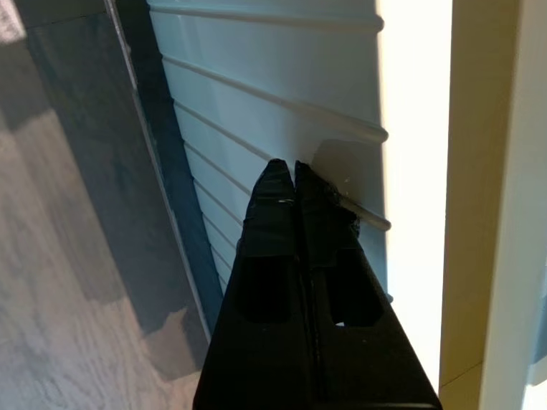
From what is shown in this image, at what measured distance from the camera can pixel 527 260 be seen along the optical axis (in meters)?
0.147

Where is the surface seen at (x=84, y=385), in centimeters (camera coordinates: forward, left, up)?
(57.4, 24.0, -23.1)

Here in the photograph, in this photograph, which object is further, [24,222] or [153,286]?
[153,286]

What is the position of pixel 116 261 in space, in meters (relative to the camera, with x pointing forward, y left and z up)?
(0.533, 0.185, -0.067)

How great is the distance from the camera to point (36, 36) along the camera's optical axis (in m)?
0.413

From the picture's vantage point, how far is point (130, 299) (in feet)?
1.838

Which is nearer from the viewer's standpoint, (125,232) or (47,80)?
(47,80)

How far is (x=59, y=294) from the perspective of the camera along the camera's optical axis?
513 millimetres

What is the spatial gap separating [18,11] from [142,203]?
0.226 meters

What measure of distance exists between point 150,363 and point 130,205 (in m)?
0.232

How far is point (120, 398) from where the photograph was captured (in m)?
0.607

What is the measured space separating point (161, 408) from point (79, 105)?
43.8 cm

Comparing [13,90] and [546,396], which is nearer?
[546,396]

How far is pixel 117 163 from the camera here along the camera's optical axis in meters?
0.492

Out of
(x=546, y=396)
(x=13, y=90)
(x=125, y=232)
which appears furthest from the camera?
(x=125, y=232)

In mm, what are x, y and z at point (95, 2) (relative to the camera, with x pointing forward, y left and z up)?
(427, 169, 192)

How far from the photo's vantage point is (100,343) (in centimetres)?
56.2

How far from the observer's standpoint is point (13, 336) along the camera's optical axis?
50.4 centimetres

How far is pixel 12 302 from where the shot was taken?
48.9 cm

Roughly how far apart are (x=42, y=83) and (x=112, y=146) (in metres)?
0.091

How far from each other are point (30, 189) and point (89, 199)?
0.060 metres

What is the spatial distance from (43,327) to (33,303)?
0.115ft

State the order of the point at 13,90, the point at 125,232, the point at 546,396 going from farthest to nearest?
1. the point at 125,232
2. the point at 13,90
3. the point at 546,396
